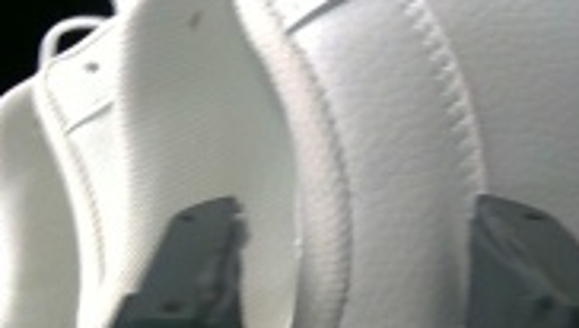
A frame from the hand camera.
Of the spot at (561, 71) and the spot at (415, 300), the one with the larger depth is the spot at (561, 71).
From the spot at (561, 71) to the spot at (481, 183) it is 3.2 cm.
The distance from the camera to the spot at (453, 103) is 12.9 cm.
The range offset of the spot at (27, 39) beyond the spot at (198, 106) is 109.1 cm.
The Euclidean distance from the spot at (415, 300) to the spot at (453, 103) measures 4.0 cm.
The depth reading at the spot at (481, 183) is 12.3 cm.
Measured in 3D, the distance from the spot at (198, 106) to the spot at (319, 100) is 3.6 cm.
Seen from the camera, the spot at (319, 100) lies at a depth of 12.0 cm.
